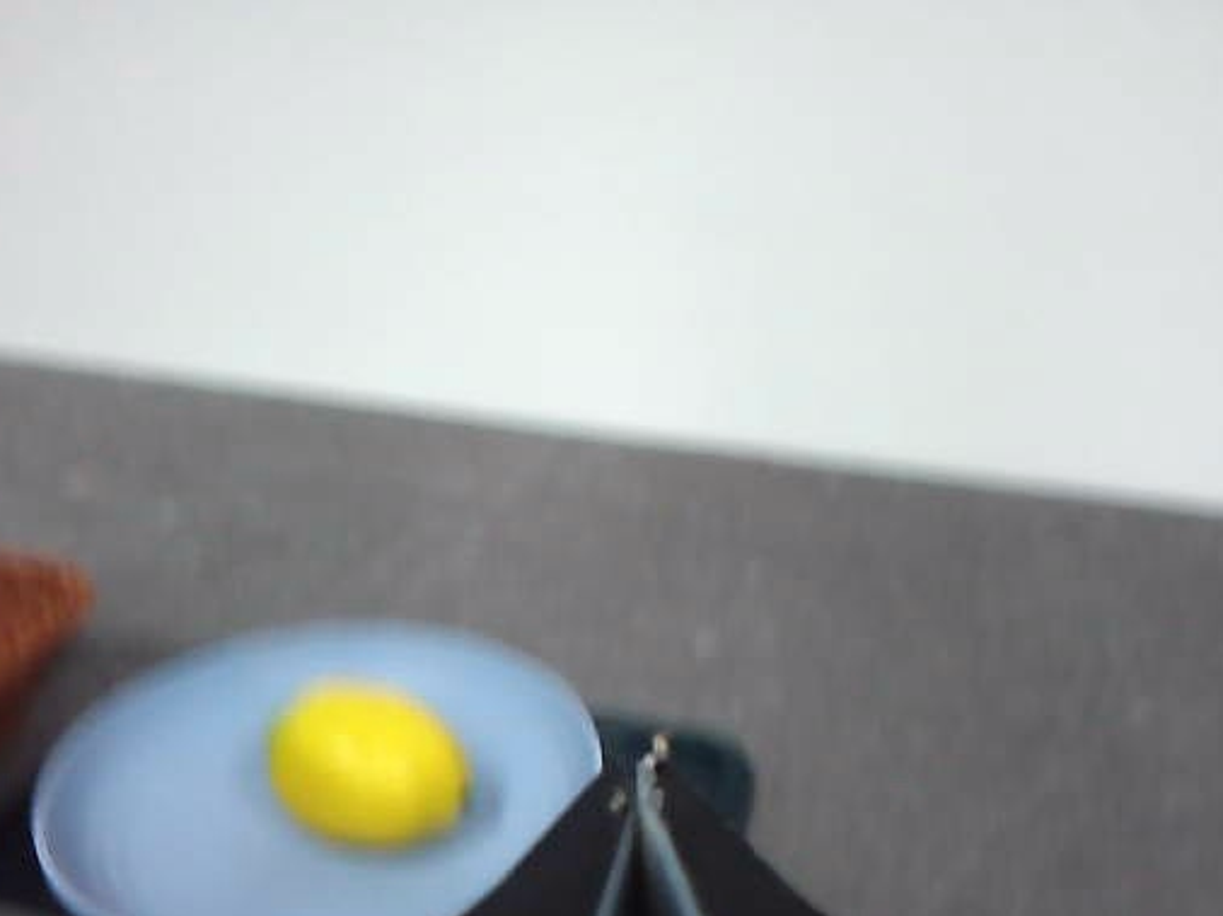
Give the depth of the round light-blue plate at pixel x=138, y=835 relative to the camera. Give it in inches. About 15.5 in.
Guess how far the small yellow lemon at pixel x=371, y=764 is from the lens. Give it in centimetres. About 37.4 cm.
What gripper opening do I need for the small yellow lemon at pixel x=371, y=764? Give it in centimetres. About 6.8 cm.
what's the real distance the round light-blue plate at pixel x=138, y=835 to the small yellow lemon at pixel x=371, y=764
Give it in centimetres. About 9.4 cm.
